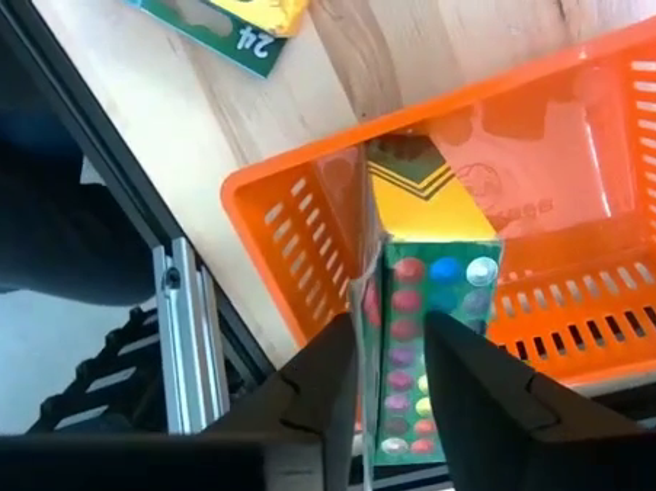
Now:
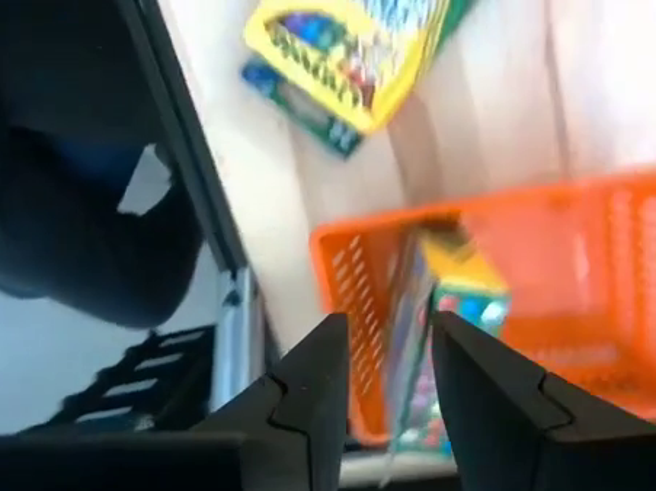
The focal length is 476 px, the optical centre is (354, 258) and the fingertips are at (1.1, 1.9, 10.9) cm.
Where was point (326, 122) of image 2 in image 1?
[230, 28]
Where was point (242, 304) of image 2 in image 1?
[183, 283]
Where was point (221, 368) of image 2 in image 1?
[170, 360]
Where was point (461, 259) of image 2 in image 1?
[432, 191]
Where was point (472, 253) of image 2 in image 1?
[446, 179]
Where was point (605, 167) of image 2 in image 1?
[623, 21]
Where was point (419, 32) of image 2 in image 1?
out of view
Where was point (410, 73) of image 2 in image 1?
out of view
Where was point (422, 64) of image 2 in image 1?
out of view
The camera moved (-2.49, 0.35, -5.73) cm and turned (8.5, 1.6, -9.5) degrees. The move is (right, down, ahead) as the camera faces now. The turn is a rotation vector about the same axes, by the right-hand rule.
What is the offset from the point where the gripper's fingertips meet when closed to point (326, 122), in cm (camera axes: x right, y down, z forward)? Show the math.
Match in image 1: (230, 28)
Lens distortion: small
Without the rotation = (230, 28) rotated by (-8.5, -1.6, 9.5) degrees = (256, 91)
Disparity in x = 256 − 326 = -70 px
Pixels from centre = 256 − 354 = -98 px
Depth = (focal length × move right − pixels from centre × move ahead) ÷ disparity = (476 × (-2.49) − (-98) × (-5.73)) ÷ (-70) = (-1185.24 − 561.54) ÷ (-70) = -1746.78 ÷ (-70) = 25.0 cm
Right of the camera = (x − centre x) × depth ÷ focal length = (326 − 354) × 25.0 ÷ 476 = -1.5 cm
Down from the camera = (y − centre y) × depth ÷ focal length = (122 − 258) × 25.0 ÷ 476 = -7.1 cm
Offset = (right, down, depth) − fingertips = (-1.5, -7.1, 25.0) − (1.1, 1.9, 10.9) = (-2.6, -9.0, 14.1) cm
Between the fingers? no
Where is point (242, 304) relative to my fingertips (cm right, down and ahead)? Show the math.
Match in image 1: (183, 283)
Lens distortion: small
Without the rotation = (183, 283) rotated by (-8.5, -1.6, 9.5) degrees = (157, 324)
Disparity in x = 157 − 242 = -85 px
Pixels from centre = 157 − 354 = -197 px
Depth = (focal length × move right − pixels from centre × move ahead) ÷ disparity = (476 × (-2.49) − (-197) × (-5.73)) ÷ (-85) = (-1185.24 − 1128.81) ÷ (-85) = -2314.05 ÷ (-85) = 27.2 cm
Right of the camera = (x − centre x) × depth ÷ focal length = (242 − 354) × 27.2 ÷ 476 = -6.4 cm
Down from the camera = (y − centre y) × depth ÷ focal length = (304 − 258) × 27.2 ÷ 476 = 2.6 cm
Offset = (right, down, depth) − fingertips = (-6.4, 2.6, 27.2) − (1.1, 1.9, 10.9) = (-7.5, 0.7, 16.3) cm
Between the fingers? no
